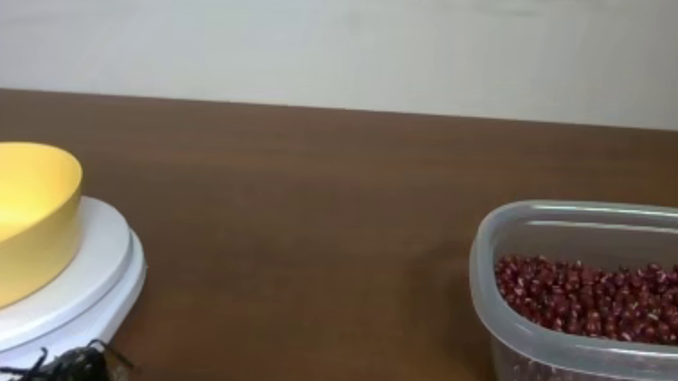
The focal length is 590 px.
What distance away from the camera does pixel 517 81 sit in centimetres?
58.5

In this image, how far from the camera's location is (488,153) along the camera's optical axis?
0.539 metres

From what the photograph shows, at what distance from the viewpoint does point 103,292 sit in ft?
1.109

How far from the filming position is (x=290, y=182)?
0.501 m

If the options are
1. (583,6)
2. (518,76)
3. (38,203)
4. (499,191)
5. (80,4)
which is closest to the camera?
(38,203)

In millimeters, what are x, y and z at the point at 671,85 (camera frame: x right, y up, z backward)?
(338, 107, -558)

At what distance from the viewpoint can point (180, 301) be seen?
376 millimetres

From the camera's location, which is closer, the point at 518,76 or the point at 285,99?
the point at 518,76

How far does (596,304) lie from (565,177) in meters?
0.225

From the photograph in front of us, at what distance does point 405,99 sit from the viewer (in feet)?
2.027

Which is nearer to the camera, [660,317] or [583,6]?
[660,317]

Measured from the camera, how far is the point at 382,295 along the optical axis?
0.374 m

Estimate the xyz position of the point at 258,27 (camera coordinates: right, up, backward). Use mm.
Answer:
(-82, 168, -606)

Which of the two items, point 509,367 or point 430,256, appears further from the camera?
point 430,256

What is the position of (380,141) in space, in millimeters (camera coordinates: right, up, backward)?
(41, 48, -564)

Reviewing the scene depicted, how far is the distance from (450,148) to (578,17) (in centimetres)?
18.0

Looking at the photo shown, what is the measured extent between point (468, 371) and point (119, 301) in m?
0.200

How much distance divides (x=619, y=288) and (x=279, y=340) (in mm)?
193

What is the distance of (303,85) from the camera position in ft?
2.068

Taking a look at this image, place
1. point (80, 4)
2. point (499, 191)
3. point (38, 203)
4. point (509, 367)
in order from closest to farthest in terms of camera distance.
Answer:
1. point (509, 367)
2. point (38, 203)
3. point (499, 191)
4. point (80, 4)

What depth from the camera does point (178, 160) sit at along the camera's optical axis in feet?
1.758

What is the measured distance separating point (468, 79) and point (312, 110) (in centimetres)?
16.9

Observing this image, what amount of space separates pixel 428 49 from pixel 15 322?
42.9 cm
